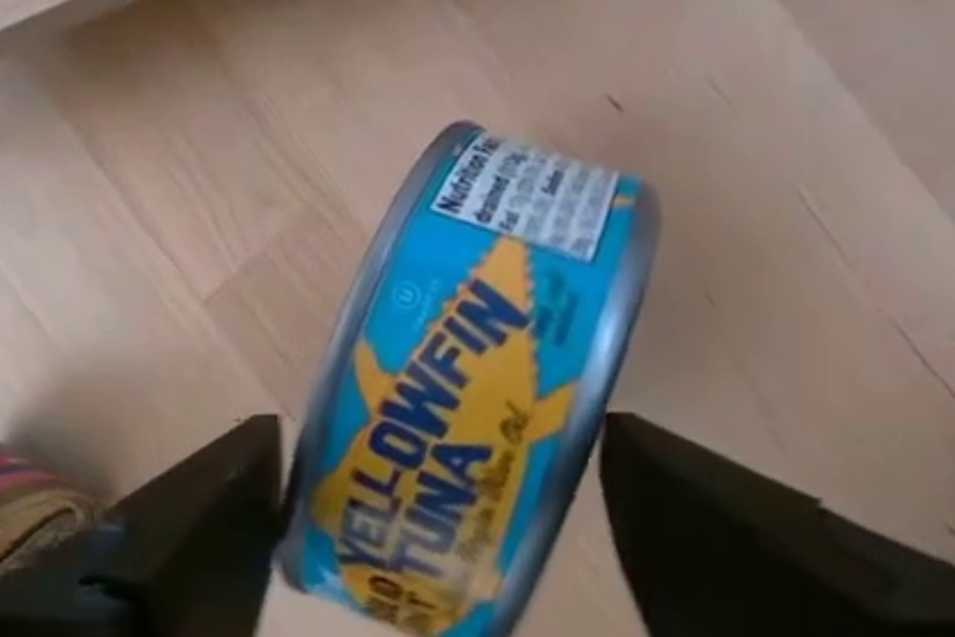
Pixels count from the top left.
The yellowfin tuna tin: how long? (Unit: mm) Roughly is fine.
67 millimetres
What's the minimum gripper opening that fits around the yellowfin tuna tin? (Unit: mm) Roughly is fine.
34 millimetres
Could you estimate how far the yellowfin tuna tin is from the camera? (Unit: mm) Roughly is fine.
89 millimetres
